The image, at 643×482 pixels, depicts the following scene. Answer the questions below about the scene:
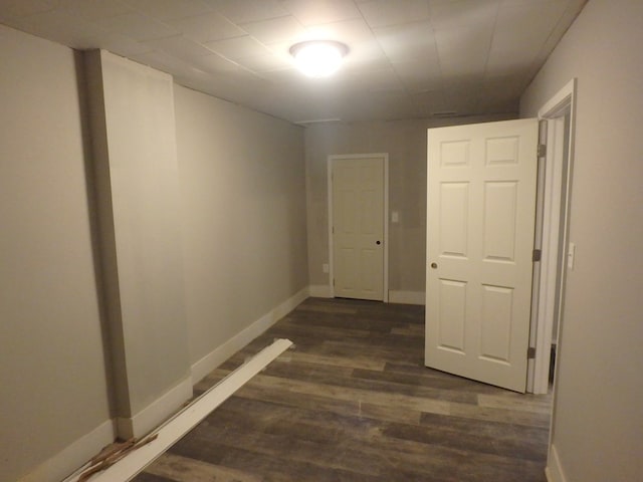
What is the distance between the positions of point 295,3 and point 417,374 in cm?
283

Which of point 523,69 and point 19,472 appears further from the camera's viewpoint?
point 523,69

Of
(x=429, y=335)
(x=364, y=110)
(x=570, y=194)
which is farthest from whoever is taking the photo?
(x=364, y=110)

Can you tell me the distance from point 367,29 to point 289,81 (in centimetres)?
110

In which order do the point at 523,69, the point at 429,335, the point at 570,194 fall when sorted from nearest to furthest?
1. the point at 570,194
2. the point at 523,69
3. the point at 429,335

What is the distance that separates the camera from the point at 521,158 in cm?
273

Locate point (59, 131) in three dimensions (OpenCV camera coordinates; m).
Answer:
(-1.43, -0.60, 2.09)

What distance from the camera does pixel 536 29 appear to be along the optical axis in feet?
6.63

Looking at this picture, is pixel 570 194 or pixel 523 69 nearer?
pixel 570 194

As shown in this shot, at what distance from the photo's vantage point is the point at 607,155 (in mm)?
1473

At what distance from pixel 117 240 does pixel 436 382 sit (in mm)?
2584

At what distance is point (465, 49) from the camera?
2.30m

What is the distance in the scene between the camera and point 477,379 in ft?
10.2

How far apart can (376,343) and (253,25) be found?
3037 millimetres

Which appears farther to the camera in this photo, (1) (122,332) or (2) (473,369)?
(2) (473,369)

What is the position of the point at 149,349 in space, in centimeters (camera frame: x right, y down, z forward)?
(-117, 74, 260)

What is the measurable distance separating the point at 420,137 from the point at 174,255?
11.2 ft

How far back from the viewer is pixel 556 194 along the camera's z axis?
2680 millimetres

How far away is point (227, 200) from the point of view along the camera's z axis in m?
3.59

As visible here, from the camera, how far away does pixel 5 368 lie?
187 centimetres

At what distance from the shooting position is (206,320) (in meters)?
3.34

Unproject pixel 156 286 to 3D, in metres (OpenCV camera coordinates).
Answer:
(-1.14, 0.32, 2.65)

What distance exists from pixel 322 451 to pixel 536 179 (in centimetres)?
232
